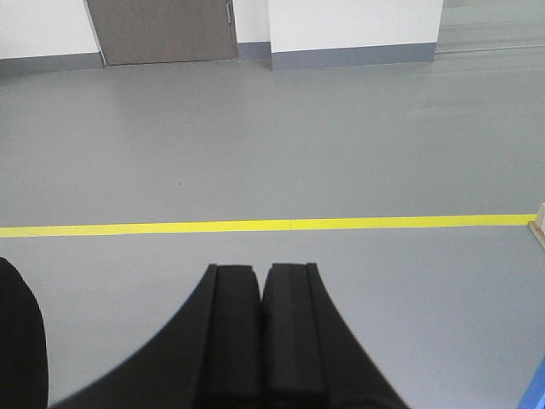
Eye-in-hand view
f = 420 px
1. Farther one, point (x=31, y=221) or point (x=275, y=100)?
Point (x=275, y=100).
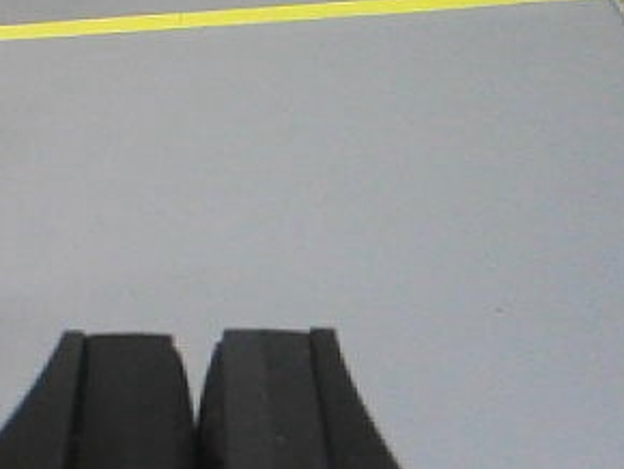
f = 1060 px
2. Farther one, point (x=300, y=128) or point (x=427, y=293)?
Point (x=300, y=128).
